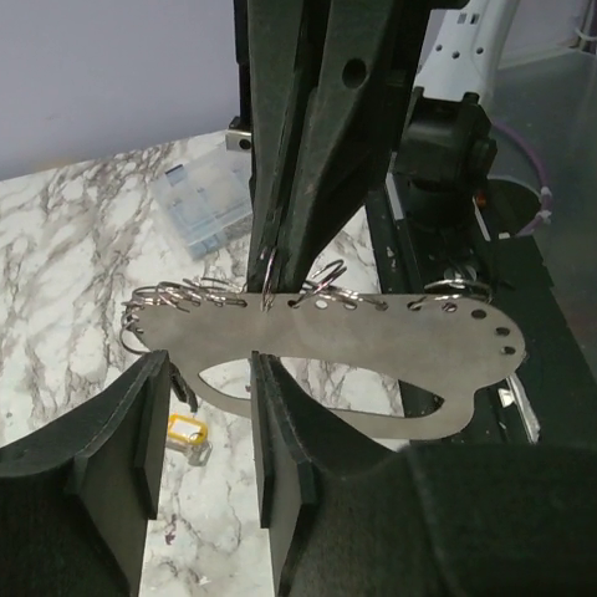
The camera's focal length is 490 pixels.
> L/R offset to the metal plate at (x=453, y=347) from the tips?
In the left-right direction, the metal plate at (x=453, y=347) is displaced from the claw by 7.9 centimetres to the right.
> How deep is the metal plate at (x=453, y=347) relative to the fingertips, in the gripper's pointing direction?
Along the gripper's pointing direction, the metal plate at (x=453, y=347) lies ahead of the fingertips by 1.0 centimetres.
